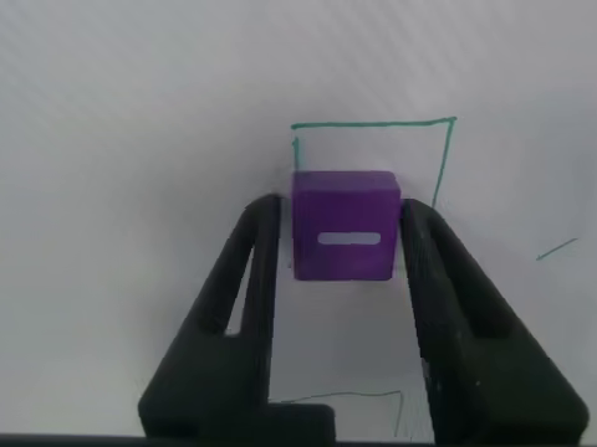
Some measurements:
Q1. i need the depth for point (545, 320)
Report lengths in metres.
A1. 0.147

Q2. What distance is there between the pen-drawn square at (373, 124) and point (46, 178), in metres?
A2. 0.100

Q3. Camera distance of point (319, 26), in metres?
A3. 0.105

Q4. What is the distance between the camera and the pen-drawn square at (373, 124), in metres?
A4. 0.116

Q5. in the picture how much farther away point (571, 343) is than point (46, 178)
Report lengths in metres.
A5. 0.027

Q6. Out of point (336, 329) and point (302, 416), which is closer in?
A6. point (302, 416)

Q7. How much distance separates the camera from point (153, 364), in metres?
A7. 0.159

